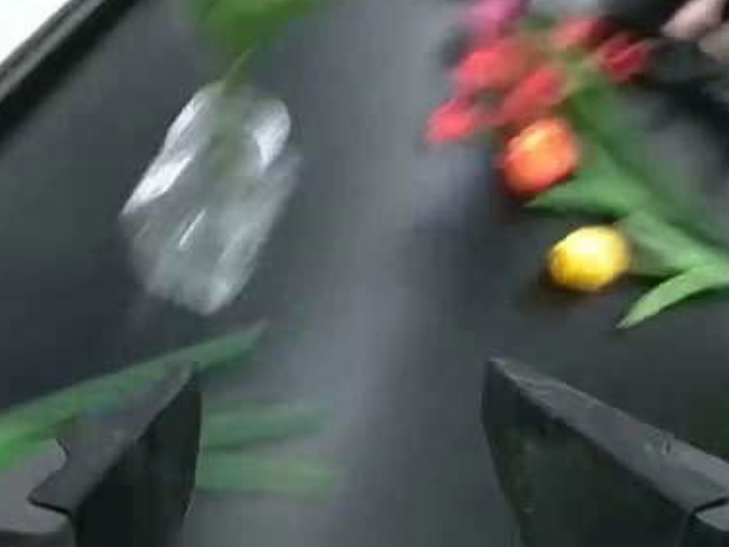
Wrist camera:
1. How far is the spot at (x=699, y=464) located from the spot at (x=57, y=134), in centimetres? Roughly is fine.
41 cm
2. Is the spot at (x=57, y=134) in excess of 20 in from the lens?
No
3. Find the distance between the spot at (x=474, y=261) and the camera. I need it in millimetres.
440 mm
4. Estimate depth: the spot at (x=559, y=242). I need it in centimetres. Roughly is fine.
47 cm
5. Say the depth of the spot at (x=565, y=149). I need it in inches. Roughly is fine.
19 in
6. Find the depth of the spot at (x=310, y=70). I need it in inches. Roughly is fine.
19 in
